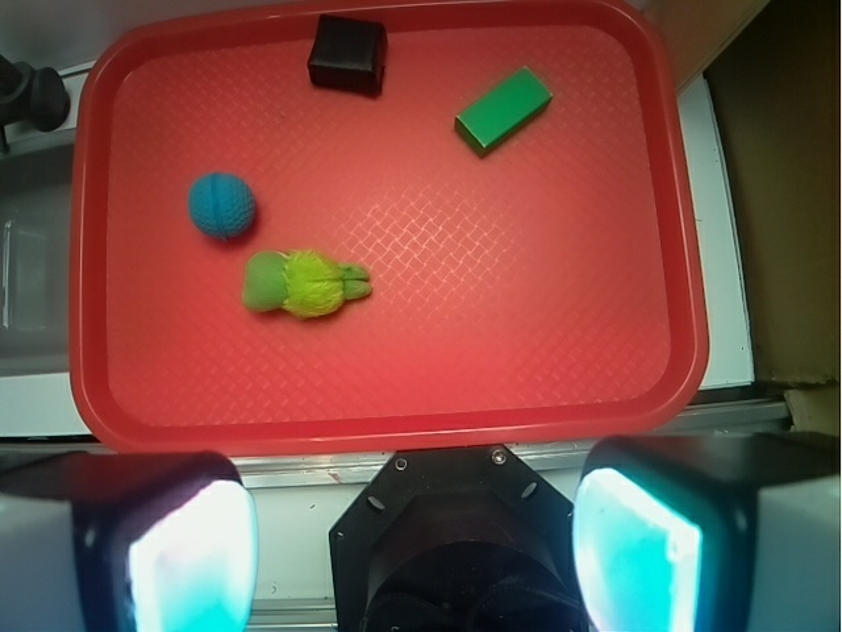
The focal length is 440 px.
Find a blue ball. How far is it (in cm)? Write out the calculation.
Location: (220, 196)
Opposite edges: (221, 173), (221, 238)
Size in pixels = 238 − 173 = 65 px
True size ≈ 3.9 cm
Depth = focal length × true size / size in pixels = 440 × 3.9 / 65 = 26.4 cm
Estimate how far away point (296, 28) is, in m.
0.295
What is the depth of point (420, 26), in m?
0.296
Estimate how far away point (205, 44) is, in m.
0.300
